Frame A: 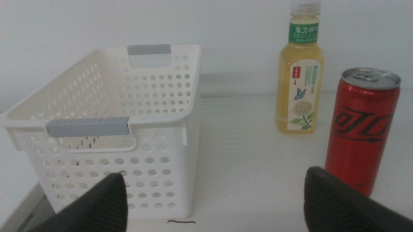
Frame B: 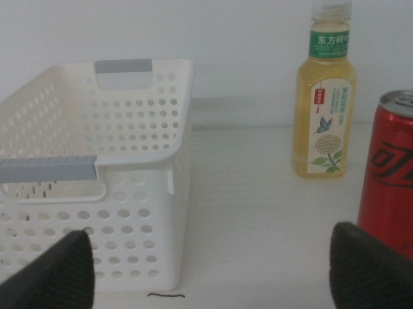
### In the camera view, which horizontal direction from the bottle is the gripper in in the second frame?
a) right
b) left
b)

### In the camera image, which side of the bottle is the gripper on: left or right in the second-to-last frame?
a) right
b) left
b)

